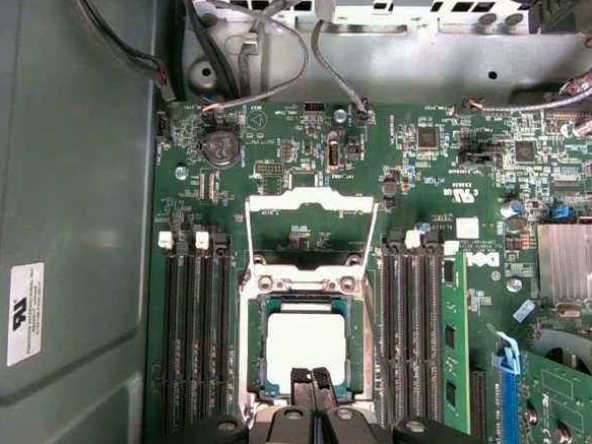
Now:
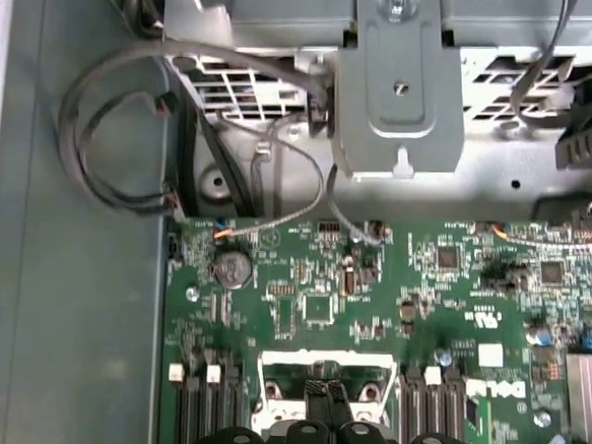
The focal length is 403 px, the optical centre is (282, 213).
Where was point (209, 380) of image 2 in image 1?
[198, 246]
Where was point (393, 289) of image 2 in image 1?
[375, 167]
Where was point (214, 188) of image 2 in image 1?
[203, 78]
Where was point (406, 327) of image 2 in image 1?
[388, 202]
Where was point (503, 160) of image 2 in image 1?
[480, 50]
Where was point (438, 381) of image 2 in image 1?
[417, 244]
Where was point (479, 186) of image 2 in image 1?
[458, 75]
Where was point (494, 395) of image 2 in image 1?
[470, 264]
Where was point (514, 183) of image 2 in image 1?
[491, 74]
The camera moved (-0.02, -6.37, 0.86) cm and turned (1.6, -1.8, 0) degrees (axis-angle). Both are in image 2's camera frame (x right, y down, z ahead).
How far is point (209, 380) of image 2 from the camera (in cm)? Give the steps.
Match in image 1: (198, 246)
Lens distortion: small
With the camera's turn undone = (198, 246) rotated by (-1.6, 1.8, 0) degrees = (211, 257)
Shift in y = 257 - 380 = -123 px
Pixels from centre = 257 - 213 = 44 px
Depth = (focal length × move down - pixels from centre × move ahead) / shift = (403 × (-6.37) - 44 × 0.86) / (-123) = (-2567.11 - 37.84) / (-123) = -2604.95 / (-123) = 21.2 cm
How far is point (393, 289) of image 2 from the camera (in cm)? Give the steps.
Match in image 1: (375, 167)
Lens distortion: small
With the camera's turn undone = (375, 167) rotated by (-1.6, 1.8, 0) degrees = (388, 178)
Shift in y = 178 - 289 = -111 px
Pixels from centre = 178 - 213 = -35 px
Depth = (focal length × move down - pixels from centre × move ahead) / shift = (403 × (-6.37) - (-35) × 0.86) / (-111) = (-2567.11 - (-30.1)) / (-111) = -2537.01 / (-111) = 22.9 cm
